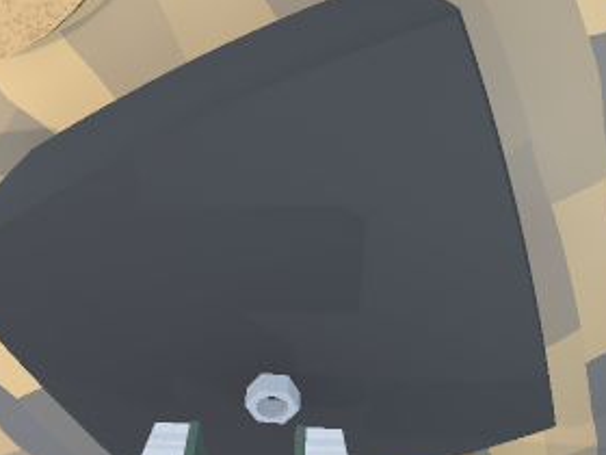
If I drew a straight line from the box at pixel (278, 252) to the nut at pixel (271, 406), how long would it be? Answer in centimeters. 3.8
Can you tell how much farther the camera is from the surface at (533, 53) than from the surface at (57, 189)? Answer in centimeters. 4.2
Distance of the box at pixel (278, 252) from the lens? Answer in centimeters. 9.7
